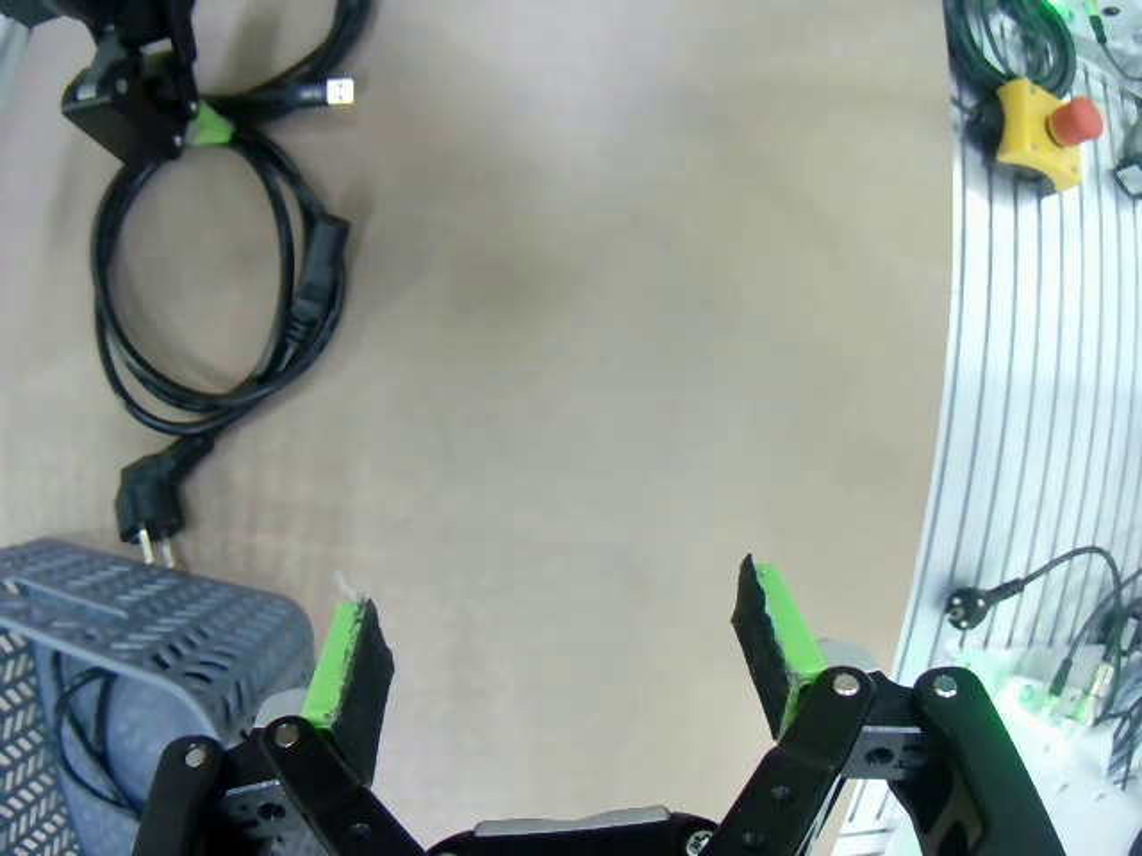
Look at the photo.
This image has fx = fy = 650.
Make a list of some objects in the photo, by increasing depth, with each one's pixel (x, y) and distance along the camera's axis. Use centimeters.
- gray plastic basket: [218, 648]; 21.9 cm
- black power cable: [311, 241]; 25.6 cm
- black power cable: [97, 749]; 29.5 cm
- black power cable: [966, 609]; 42.9 cm

